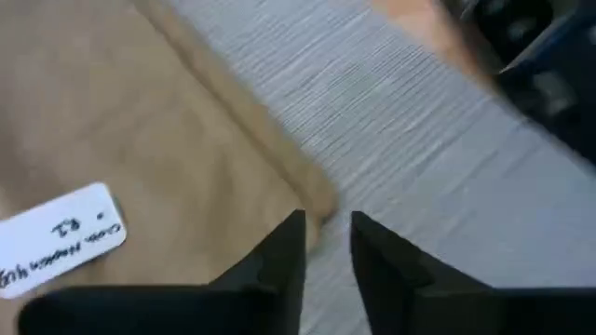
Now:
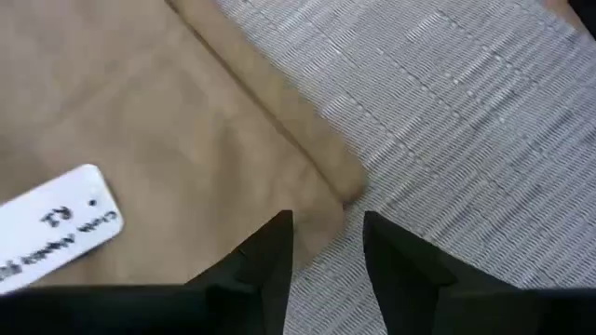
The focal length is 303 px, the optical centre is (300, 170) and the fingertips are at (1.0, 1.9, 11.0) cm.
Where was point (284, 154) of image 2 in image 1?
[271, 180]
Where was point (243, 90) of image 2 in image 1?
[240, 128]
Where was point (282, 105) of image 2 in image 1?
[272, 141]
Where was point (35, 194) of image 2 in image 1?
[49, 206]
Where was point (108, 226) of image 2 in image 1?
[112, 237]
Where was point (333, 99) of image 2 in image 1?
[311, 138]
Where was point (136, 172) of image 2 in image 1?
[141, 191]
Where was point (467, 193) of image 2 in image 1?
[418, 214]
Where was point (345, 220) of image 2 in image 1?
[321, 235]
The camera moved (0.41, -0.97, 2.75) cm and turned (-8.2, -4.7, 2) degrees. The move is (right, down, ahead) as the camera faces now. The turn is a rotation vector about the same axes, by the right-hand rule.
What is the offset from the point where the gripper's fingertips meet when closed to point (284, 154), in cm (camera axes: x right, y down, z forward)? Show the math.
In image 1: (271, 180)
Lens distortion: small
Without the rotation = (271, 180) rotated by (8.2, 4.7, -2) degrees = (295, 137)
Disparity in y = 137 - 154 = -17 px
Pixels from centre = 137 - 170 = -33 px
Depth = (focal length · move down - pixels from centre · move ahead) / disparity = (303 · (-0.97) - (-33) · 2.75) / (-17) = (-293.91 - (-90.75)) / (-17) = -203.16 / (-17) = 12.0 cm
Right of the camera = (x - centre x) · depth / focal length = (284 - 300) · 12.0 / 303 = -0.6 cm
Down from the camera = (y - centre y) · depth / focal length = (154 - 170) · 12.0 / 303 = -0.6 cm
From the fingertips = (right, down, depth) - fingertips = (-0.6, -0.6, 12.0) - (1.0, 1.9, 11.0) = (-1.6, -2.5, 1.0) cm
Between the fingers? no
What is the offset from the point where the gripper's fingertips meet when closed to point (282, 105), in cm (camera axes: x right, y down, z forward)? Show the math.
In image 1: (272, 141)
Lens distortion: small, but there's too little parallax to triangulate reliably
Depth by eye ≈ 12.9 cm
Right of the camera = (x - centre x) · depth / focal length = (282 - 300) · 12.9 / 303 = -0.8 cm
Down from the camera = (y - centre y) · depth / focal length = (105 - 170) · 12.9 / 303 = -2.8 cm
From the fingertips = (right, down, depth) - fingertips = (-0.8, -2.8, 12.9) - (1.0, 1.9, 11.0) = (-1.8, -4.7, 1.9) cm
Between the fingers? no
